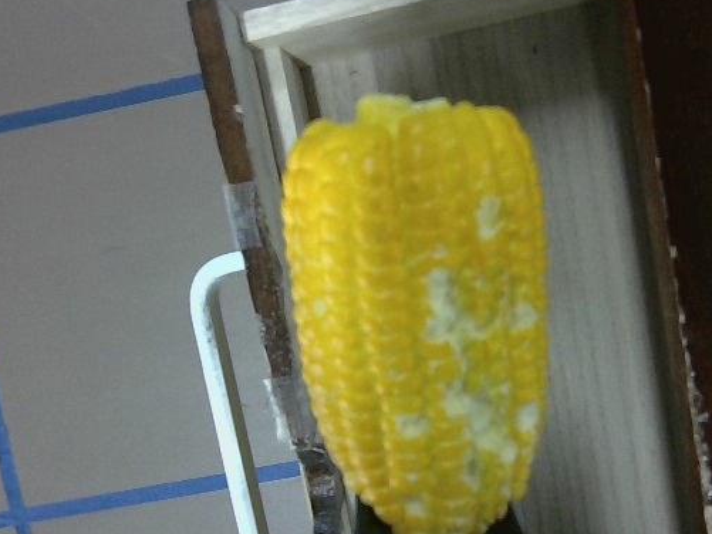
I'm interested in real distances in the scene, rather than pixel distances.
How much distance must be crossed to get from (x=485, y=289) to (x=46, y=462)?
388mm

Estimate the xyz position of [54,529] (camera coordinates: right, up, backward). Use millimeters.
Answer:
(-189, -165, -417)

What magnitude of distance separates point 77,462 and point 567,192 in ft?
1.099

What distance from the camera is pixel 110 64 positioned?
0.394m

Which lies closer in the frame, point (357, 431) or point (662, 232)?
point (357, 431)

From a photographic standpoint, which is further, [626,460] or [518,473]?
[626,460]

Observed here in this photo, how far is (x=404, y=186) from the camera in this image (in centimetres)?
11.0

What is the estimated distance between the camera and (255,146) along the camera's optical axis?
0.675ft

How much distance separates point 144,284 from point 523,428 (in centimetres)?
32.1

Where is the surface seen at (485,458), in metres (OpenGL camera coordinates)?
(0.024, -0.035, -0.121)

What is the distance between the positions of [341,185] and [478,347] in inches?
1.47

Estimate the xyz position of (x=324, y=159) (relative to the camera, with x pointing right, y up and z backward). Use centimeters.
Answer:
(-0.5, 1.9, -11.5)

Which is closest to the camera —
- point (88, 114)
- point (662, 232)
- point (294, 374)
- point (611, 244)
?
point (662, 232)

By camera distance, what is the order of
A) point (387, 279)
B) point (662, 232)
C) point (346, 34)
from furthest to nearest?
1. point (346, 34)
2. point (662, 232)
3. point (387, 279)

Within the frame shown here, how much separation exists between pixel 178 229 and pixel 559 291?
233 mm

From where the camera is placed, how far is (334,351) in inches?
4.70

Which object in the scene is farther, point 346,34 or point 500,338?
point 346,34

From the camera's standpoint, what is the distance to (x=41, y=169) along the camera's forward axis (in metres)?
0.400

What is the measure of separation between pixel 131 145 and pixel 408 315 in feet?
1.070

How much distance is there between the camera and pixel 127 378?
40.7cm

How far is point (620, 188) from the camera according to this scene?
258 millimetres

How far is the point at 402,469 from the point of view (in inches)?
4.67

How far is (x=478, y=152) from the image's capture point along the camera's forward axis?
0.112 m
